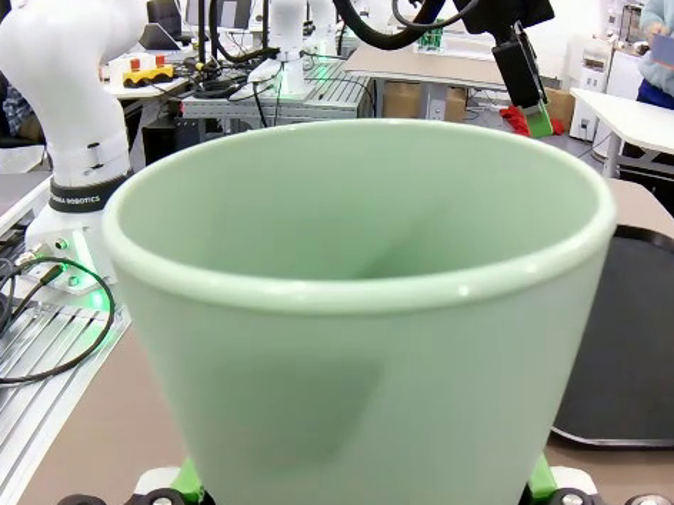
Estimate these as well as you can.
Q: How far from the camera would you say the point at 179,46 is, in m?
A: 2.52 metres
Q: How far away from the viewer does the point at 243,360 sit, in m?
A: 0.06 metres
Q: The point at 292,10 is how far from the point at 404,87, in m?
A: 1.56 metres
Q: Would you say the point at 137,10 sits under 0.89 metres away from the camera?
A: Yes
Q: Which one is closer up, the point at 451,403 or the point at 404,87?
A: The point at 451,403
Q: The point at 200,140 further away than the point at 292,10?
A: Yes
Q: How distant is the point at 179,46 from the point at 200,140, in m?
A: 1.09 metres
